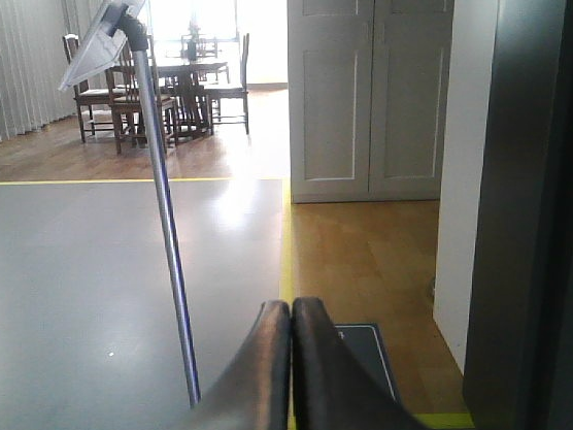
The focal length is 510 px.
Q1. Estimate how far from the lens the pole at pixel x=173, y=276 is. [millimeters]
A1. The depth is 895 millimeters.

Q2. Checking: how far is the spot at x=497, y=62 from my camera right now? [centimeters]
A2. Depth: 105.0 centimeters.

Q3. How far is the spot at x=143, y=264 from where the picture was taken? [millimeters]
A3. The spot at x=143, y=264 sits about 2245 millimeters away.

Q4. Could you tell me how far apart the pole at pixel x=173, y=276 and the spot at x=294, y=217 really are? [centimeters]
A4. roughly 184.7 centimeters

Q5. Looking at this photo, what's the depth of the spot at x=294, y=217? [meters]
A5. 2.724 meters or so.

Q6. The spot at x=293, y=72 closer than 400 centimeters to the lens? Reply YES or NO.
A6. YES.

